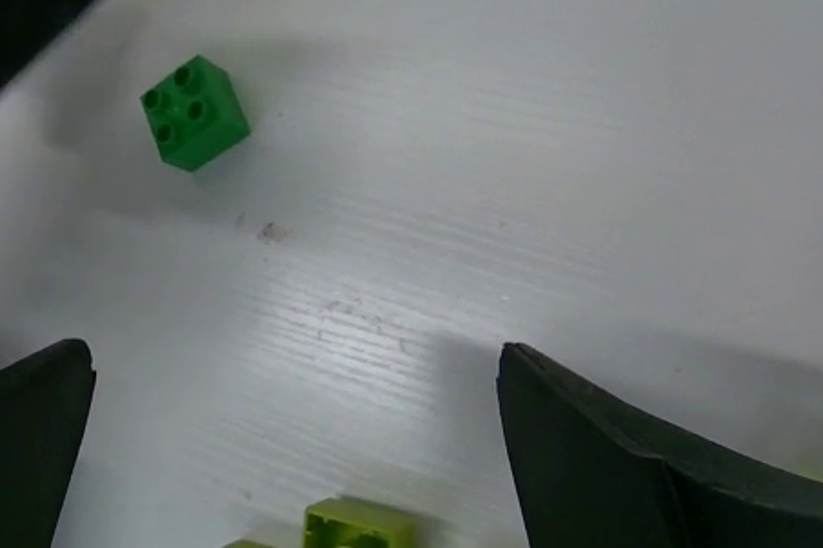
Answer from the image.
<question>Please compare the green lego located at (191, 109) and the green brick located at (358, 543) and say which is nearer to the camera. Reply in plain English.</question>
<answer>Looks like the green brick.</answer>
<question>How about the green lego located at (191, 109), does it exceed 9 cm across? Write 1 for yes and 0 for no.</question>
<answer>0</answer>
